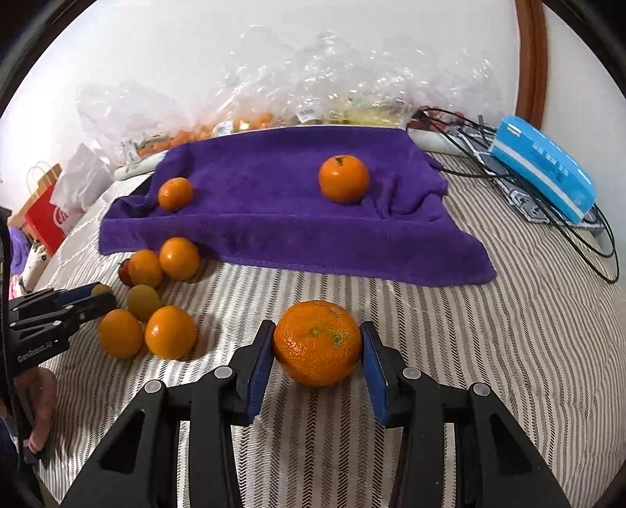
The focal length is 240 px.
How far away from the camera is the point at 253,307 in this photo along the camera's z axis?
14.8cm

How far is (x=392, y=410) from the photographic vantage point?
6.4 cm

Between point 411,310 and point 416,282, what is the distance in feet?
0.07

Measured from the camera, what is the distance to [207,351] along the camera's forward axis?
0.421ft

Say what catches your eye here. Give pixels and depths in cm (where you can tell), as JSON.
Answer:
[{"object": "blue box", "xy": [544, 172]}, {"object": "red paper bag", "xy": [45, 219]}, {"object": "purple towel", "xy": [274, 203], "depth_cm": 21.6}, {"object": "large mandarin", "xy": [318, 344], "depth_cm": 9.7}]

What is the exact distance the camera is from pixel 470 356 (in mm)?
112

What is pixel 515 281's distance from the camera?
0.14 meters

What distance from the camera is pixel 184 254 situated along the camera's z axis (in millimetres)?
153

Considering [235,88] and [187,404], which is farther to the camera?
[235,88]

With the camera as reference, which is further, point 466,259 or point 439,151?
point 439,151

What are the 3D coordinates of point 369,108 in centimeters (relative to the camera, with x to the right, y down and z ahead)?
(7.2, -22.4, 28.2)

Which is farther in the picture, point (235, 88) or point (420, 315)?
point (235, 88)

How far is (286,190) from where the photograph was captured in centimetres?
22.9

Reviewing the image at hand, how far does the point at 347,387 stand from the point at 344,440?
0.03 metres

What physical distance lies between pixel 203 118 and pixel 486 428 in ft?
1.88

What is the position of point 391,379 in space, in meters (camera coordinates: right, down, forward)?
(0.025, 0.039, 0.074)

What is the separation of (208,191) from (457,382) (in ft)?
0.95

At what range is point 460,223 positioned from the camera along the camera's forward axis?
18.6cm
